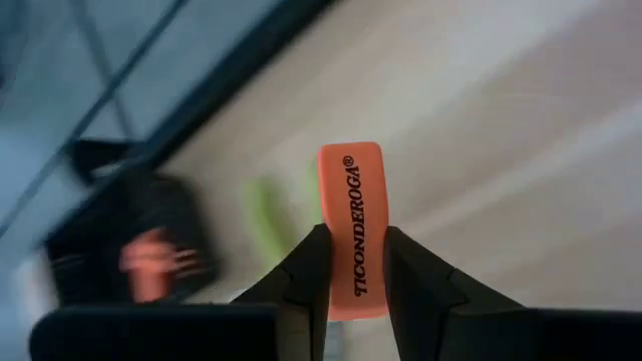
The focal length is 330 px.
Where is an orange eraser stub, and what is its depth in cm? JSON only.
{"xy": [353, 217], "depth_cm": 10.2}
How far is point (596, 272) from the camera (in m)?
0.150
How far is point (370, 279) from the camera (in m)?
0.099
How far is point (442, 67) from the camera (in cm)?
18.3
